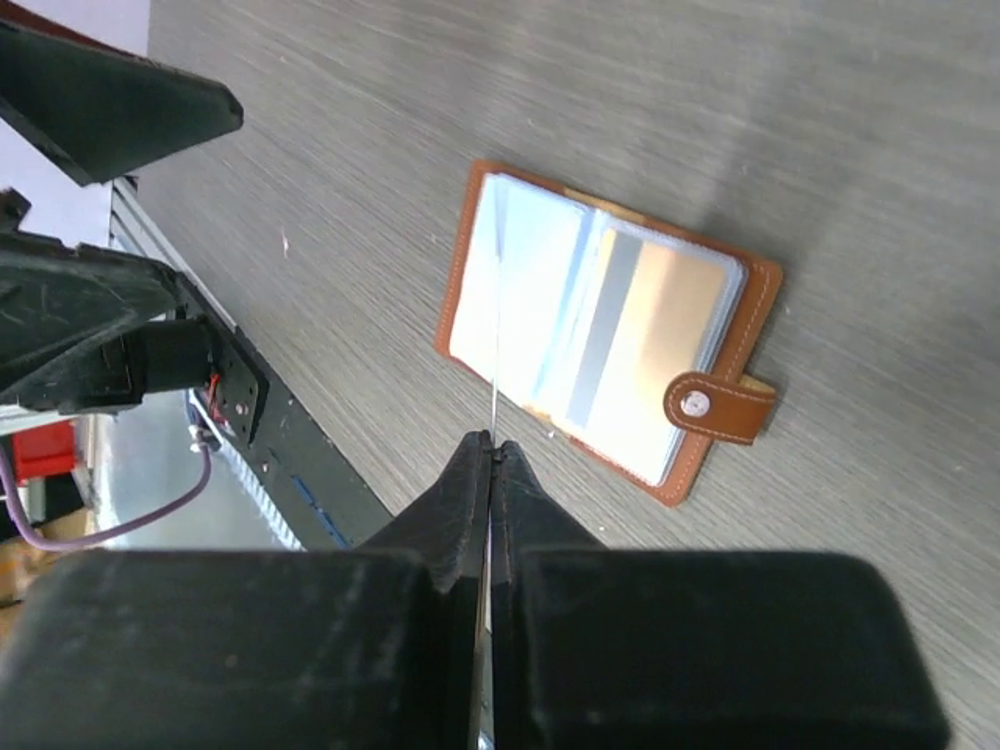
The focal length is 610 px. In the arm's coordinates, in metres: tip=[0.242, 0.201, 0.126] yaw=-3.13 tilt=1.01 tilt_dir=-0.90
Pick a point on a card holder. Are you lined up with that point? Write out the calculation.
Card holder: at (713, 405)
Going straight down, the gripper lands at: (671, 403)
Error right in the picture ≈ 0.012 m
Error up in the picture ≈ 0.000 m
Picture right, in the arm's axes = (cos(yaw), sin(yaw)) = (cos(-3.13), sin(-3.13)) = (-1.000, -0.012)
Picture up, in the arm's axes = (-sin(yaw), cos(yaw)) = (0.012, -1.000)
Move = error right × picture right + error up × picture up = 0.012 × (-1.000, -0.012) + 0.000 × (0.012, -1.000) = (-0.012, 0.000) m
Goal = tip + move = (0.242, 0.201) + (-0.012, 0.000) = (0.230, 0.201) m
Distance to move = √((-0.012)² + 0.000²) = 0.012 m
Lined up (within 0.02 m)? 0.012 < 0.02, so yes
